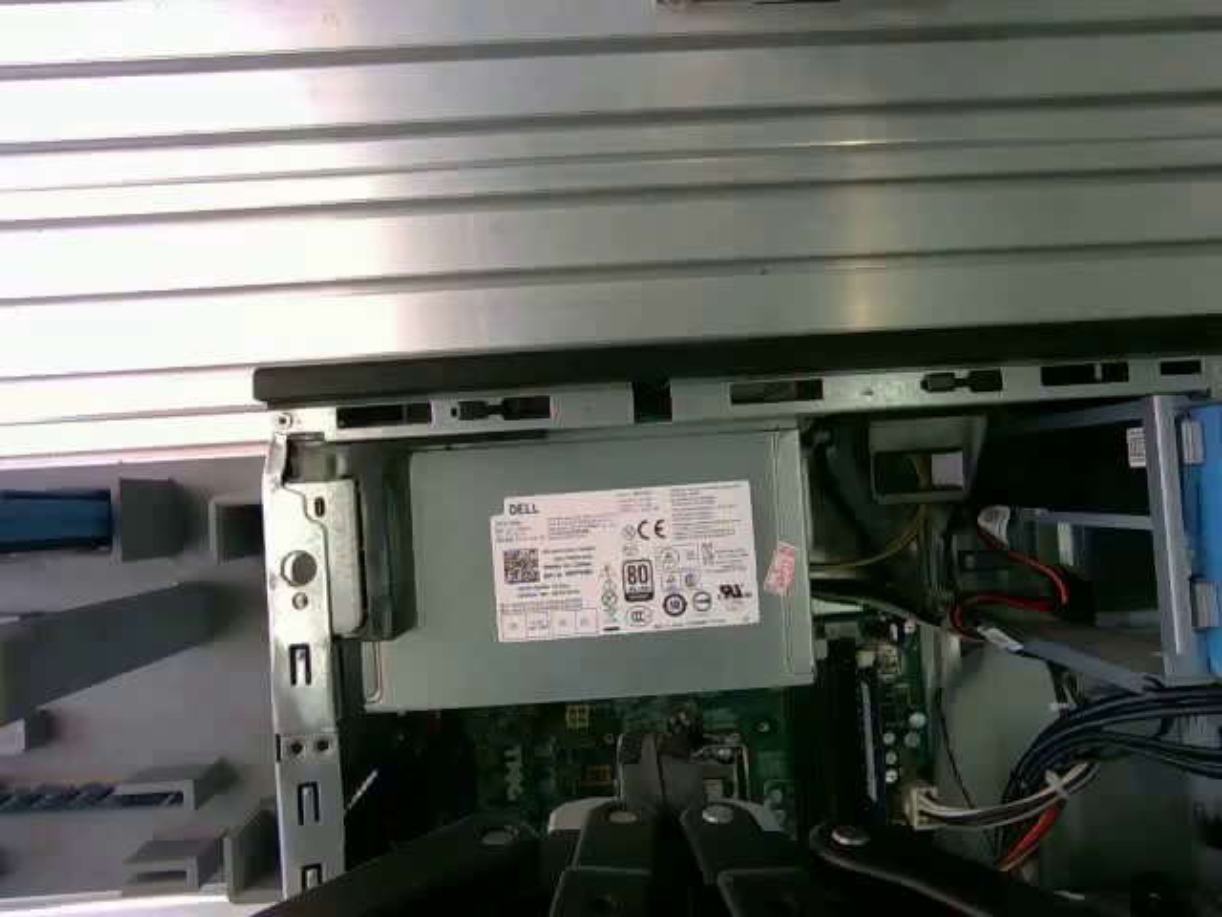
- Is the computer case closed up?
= No, the case is open and its insides are showing.
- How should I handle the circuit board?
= Ground yourself and hold it by the edges.
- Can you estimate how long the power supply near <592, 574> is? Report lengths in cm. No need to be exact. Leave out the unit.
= 12
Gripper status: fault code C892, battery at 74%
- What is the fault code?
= C892
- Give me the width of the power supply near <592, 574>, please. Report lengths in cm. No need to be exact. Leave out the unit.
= 8
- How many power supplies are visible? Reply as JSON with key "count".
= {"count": 1}
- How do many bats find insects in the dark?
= They use echolocation, making calls and listening for the echoes.
